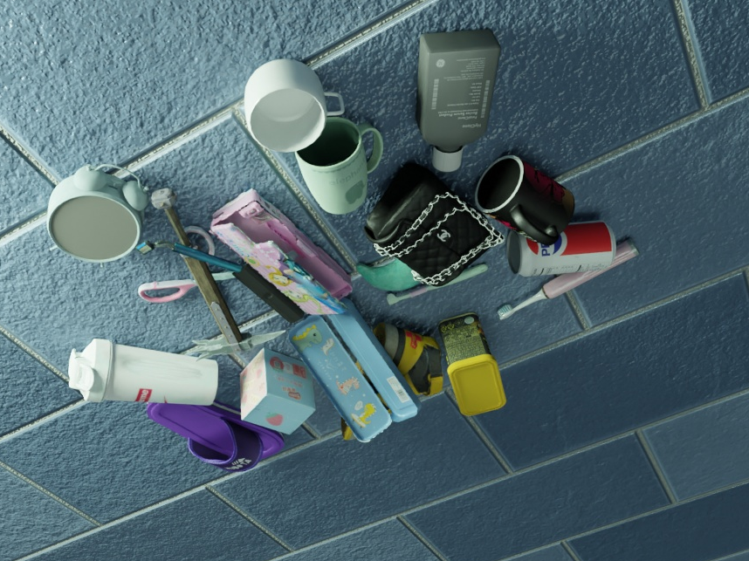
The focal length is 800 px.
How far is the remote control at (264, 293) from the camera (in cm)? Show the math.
Opposite edges: (240, 270), (300, 319)
Real span across the line of sight ≈ 11.3 cm
Apparent span = sqrt((300 - 240)^2 + (319 - 270)^2) = 77 px
Depth = focal length * real span / apparent span = 800 * 11.3 / 77 = 117.4 cm
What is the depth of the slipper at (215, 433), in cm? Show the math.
Opposite edges: (149, 403), (265, 458)
Real span across the line of sight ≈ 21.6 cm
Apparent span = sqrt((265 - 149)^2 + (458 - 403)^2) = 128 px
Depth = focal length * real span / apparent span = 800 * 21.6 / 128 = 135.0 cm
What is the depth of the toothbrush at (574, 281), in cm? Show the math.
Opposite edges: (498, 316), (635, 245)
Real span across the line of sight ≈ 23.1 cm
Apparent span = sqrt((635 - 498)^2 + (316 - 245)^2) = 154 px
Depth = focal length * real span / apparent span = 800 * 23.1 / 154 = 120.0 cm
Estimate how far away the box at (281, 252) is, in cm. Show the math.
Opposite edges: (225, 204), (346, 310)
Real span across the line of sight ≈ 22.1 cm
Apparent span = sqrt((346 - 225)^2 + (310 - 204)^2) = 161 px
Depth = focal length * real span / apparent span = 800 * 22.1 / 161 = 109.8 cm
